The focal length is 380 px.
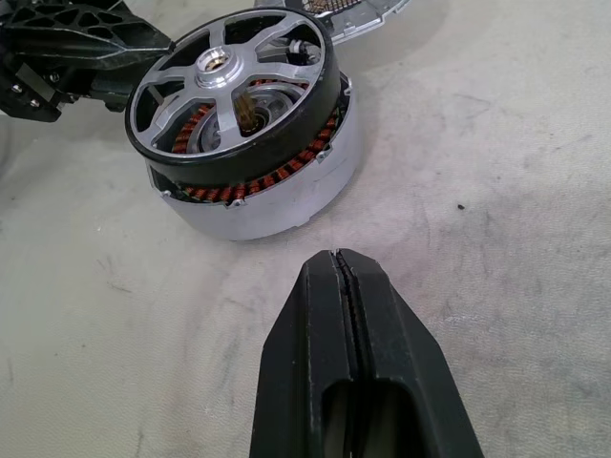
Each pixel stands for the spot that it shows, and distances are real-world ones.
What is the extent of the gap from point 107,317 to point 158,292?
2.6 centimetres

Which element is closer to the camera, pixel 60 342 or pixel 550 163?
pixel 550 163

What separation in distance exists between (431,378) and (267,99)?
11.6cm

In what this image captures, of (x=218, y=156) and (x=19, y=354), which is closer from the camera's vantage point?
(x=218, y=156)

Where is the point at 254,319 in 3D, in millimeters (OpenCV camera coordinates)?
(-17, 34, 140)

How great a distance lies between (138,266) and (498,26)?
0.651 ft

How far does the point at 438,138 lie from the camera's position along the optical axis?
0.506 ft

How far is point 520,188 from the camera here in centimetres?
13.2

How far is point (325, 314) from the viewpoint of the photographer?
68mm

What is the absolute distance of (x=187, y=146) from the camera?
0.146 m

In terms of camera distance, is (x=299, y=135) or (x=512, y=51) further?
(x=512, y=51)

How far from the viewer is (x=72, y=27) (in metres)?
0.159

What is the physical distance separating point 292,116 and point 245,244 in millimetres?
59

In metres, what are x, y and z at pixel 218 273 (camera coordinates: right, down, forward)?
(-0.034, 0.019, 0.156)

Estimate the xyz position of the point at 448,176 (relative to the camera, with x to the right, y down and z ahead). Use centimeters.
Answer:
(5.6, -2.0, 14.4)

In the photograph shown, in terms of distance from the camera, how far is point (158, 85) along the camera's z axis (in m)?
0.156

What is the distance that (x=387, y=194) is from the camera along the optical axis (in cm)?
14.9

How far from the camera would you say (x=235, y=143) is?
12.6 cm

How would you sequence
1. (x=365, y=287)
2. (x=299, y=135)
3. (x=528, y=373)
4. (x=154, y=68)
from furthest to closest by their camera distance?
(x=154, y=68) → (x=299, y=135) → (x=528, y=373) → (x=365, y=287)

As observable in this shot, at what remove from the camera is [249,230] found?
0.145m

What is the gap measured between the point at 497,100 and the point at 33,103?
0.215 m

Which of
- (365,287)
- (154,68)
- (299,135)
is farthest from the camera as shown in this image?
(154,68)

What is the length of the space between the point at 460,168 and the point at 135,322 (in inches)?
5.70
